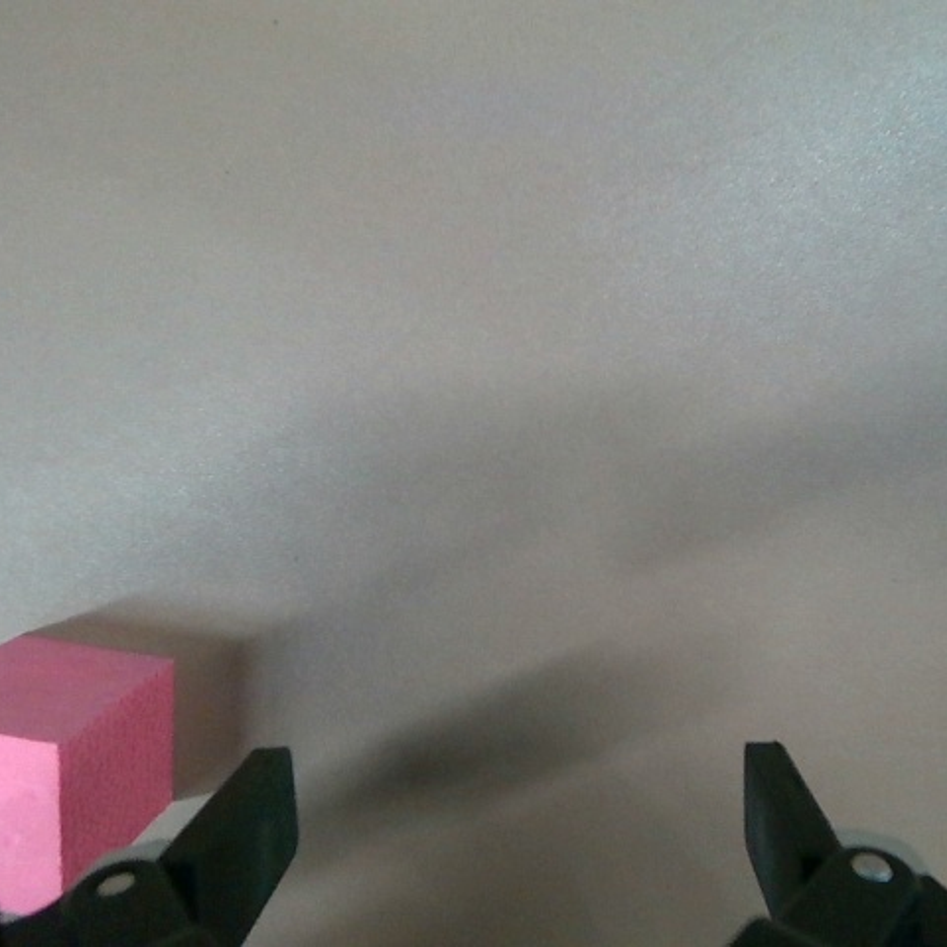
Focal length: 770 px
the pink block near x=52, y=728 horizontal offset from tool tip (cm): left: 14
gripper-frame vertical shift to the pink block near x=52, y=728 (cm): down: 2
